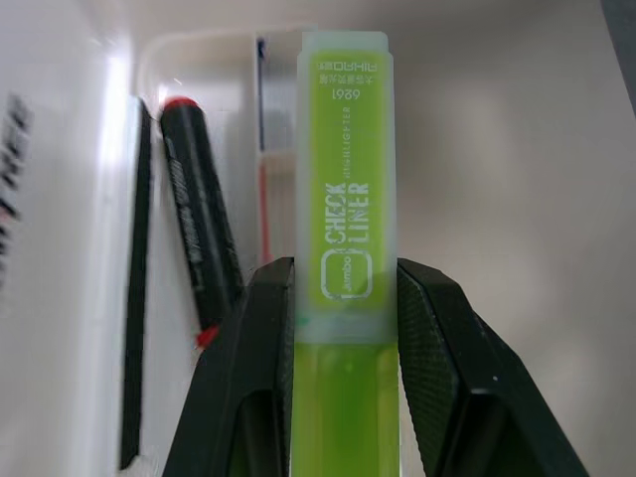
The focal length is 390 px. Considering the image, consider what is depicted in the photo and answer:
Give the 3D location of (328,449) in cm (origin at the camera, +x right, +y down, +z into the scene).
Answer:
(0.2, 4.8, 9.0)

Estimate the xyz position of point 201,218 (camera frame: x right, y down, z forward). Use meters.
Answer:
(-0.042, -0.008, 0.143)

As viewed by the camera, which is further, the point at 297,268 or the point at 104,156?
the point at 104,156

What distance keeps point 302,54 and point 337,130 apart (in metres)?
0.022

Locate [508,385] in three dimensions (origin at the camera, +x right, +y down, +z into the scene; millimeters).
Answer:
(30, 23, 61)

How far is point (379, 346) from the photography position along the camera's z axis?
0.091 meters

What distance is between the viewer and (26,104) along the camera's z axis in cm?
10.4

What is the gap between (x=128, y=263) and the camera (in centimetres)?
14.4

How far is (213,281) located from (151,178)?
0.055m

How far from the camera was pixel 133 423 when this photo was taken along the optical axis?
131 millimetres

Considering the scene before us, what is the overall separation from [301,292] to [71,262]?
0.278 ft

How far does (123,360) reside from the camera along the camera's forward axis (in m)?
0.135

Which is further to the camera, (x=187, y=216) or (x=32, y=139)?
(x=187, y=216)

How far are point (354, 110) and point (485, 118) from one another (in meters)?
0.095

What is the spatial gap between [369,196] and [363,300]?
0.025m

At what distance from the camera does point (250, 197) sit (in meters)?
0.162

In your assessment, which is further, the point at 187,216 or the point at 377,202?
the point at 187,216

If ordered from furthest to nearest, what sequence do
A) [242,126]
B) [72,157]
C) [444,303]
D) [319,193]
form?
[242,126], [72,157], [319,193], [444,303]

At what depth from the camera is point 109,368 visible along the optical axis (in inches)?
5.24

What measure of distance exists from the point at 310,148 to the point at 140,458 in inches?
4.62

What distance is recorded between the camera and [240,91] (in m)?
0.178

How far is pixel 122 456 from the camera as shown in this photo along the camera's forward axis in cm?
12.8

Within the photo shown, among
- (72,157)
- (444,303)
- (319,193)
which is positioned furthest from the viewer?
(72,157)
